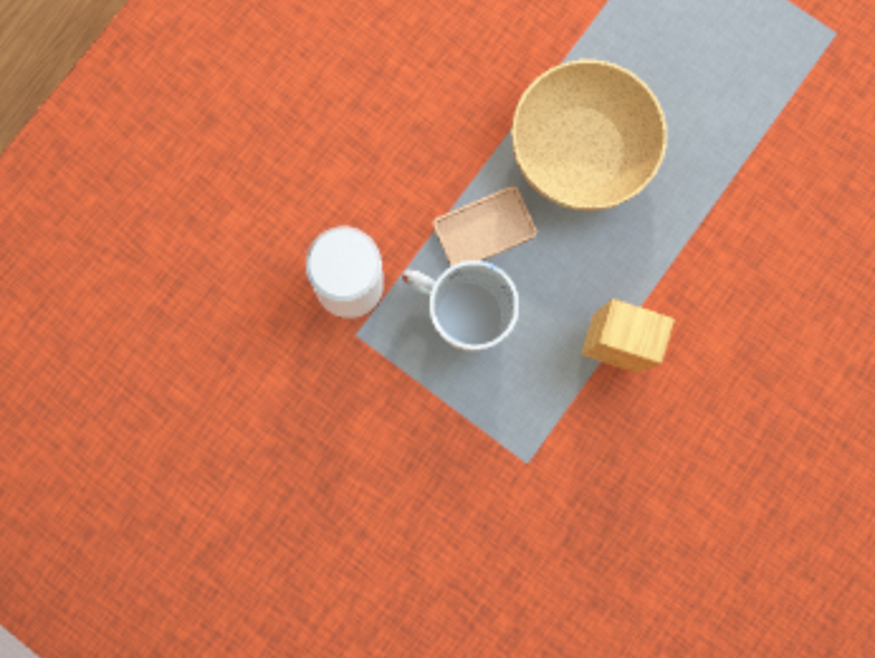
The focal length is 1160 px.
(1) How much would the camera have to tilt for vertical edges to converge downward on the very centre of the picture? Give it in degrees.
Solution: ~7°
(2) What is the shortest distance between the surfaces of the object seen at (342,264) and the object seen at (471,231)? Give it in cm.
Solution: ~6.4 cm
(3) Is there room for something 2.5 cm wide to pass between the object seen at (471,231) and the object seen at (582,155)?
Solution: no
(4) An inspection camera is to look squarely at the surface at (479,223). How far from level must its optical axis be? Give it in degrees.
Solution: ~89°
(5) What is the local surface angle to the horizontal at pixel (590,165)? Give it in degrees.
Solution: ~0°
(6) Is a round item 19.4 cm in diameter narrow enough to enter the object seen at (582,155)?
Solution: no
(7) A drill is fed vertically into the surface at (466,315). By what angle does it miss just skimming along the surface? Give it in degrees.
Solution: ~90°
